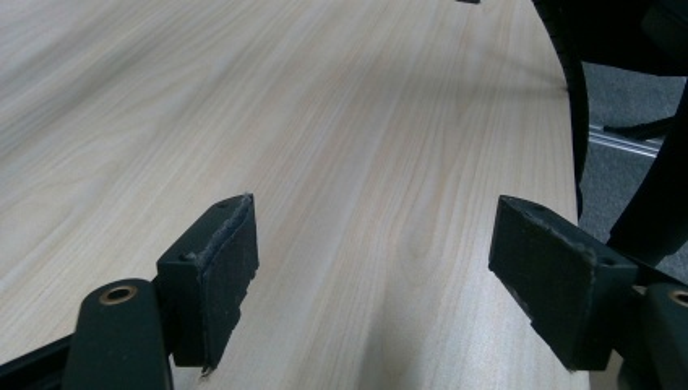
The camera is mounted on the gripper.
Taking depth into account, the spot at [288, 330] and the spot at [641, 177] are 131.3 cm apart.
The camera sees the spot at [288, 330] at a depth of 13.7 cm.
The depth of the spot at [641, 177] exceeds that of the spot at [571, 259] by 98.9 cm.
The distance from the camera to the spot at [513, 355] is 13.4 cm.
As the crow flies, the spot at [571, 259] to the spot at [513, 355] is 8.1 cm.
